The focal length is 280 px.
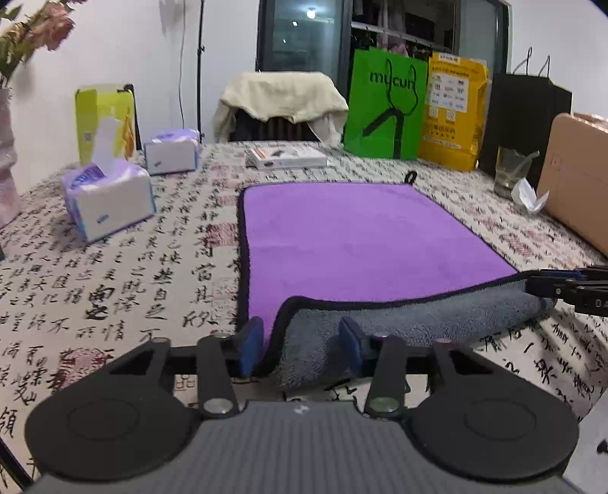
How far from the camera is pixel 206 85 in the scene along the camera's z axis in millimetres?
1464

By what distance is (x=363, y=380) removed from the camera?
15.1 centimetres

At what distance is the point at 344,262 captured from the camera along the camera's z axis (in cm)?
25.1

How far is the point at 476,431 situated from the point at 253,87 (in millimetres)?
1467

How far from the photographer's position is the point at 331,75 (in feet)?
6.085

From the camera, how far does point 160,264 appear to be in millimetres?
233

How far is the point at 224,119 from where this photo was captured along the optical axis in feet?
4.074

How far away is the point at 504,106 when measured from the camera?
22.17 inches

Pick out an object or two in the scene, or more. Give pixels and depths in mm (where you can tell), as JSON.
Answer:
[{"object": "purple towel", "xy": [361, 236], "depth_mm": 293}, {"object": "glass", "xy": [511, 171]}, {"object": "white flat box", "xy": [287, 158], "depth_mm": 492}, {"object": "green bag", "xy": [386, 105], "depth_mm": 573}, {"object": "yellow bag", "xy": [456, 114], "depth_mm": 584}]

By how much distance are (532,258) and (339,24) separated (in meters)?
2.165

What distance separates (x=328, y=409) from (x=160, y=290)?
19.0cm

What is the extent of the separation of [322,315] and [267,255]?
10.3cm

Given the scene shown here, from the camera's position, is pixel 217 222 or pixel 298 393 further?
pixel 217 222

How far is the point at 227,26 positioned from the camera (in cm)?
134.1

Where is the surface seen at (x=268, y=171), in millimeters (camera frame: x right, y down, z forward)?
(-61, -145, 487)

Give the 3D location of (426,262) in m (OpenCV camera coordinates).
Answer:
(0.121, 0.009, 0.258)

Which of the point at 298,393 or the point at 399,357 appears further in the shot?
the point at 298,393

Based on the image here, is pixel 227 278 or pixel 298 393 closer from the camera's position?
pixel 298 393
